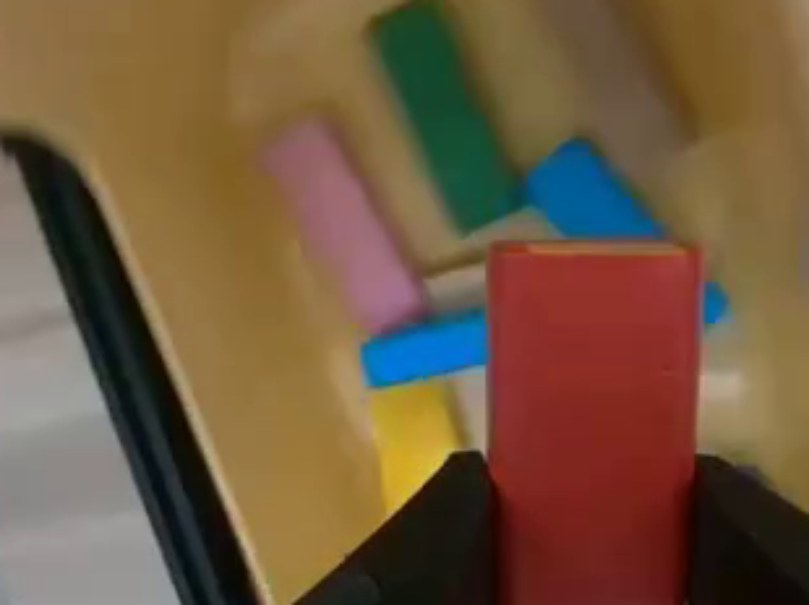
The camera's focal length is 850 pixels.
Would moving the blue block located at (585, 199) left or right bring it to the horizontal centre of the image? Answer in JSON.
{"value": "left"}
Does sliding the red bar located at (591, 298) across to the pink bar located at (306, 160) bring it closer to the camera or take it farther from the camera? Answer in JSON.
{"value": "farther"}
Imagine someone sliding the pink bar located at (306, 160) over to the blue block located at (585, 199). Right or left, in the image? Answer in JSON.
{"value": "right"}
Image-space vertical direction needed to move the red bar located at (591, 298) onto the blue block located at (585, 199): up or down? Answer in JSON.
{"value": "up"}
